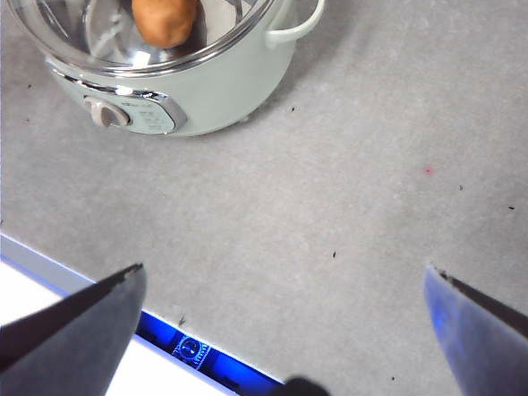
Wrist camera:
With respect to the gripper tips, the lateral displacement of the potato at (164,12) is 11.4 centimeters to the left.
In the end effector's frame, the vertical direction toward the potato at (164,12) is up.
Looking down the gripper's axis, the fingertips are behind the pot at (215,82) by 24.0 centimeters.
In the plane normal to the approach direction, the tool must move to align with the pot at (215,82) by 6.6 centimeters to the left and 3.8 centimeters up.
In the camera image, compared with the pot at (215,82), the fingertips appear lower.
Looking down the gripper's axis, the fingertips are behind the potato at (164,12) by 28.1 centimeters.
